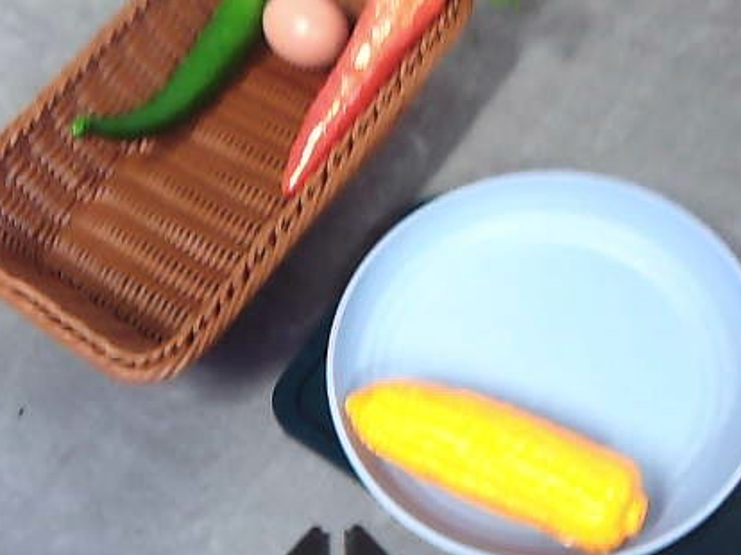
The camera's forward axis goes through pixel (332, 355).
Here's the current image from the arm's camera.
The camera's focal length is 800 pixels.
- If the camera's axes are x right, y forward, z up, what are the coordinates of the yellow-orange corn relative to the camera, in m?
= (0.069, 0.339, -0.044)
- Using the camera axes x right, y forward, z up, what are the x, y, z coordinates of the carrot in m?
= (0.017, 0.432, 0.156)
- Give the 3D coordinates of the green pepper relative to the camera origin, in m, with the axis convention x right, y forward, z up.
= (-0.092, 0.505, 0.182)
